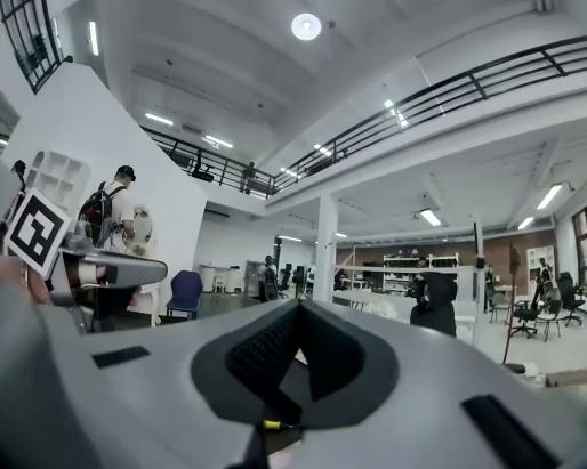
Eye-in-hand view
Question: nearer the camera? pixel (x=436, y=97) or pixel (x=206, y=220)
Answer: Pixel (x=436, y=97) is the nearer one.

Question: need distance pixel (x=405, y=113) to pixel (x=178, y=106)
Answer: Looks like 7.71 m.

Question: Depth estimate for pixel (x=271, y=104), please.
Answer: Close to 5.04 m.

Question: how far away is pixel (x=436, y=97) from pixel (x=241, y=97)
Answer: Roughly 5.82 m in a straight line.

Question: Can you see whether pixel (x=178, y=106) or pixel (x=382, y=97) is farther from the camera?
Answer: Farther: pixel (x=178, y=106)

